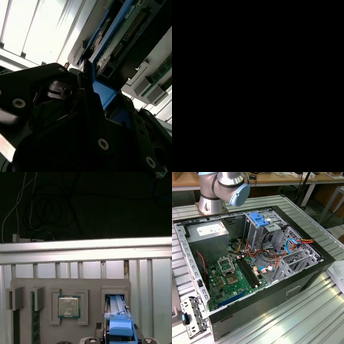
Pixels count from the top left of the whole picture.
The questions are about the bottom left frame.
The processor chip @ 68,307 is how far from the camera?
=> Roughly 25.4 centimeters.
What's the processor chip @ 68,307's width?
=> Roughly 3.6 centimeters.
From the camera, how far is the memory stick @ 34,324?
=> Roughly 25.2 centimeters.
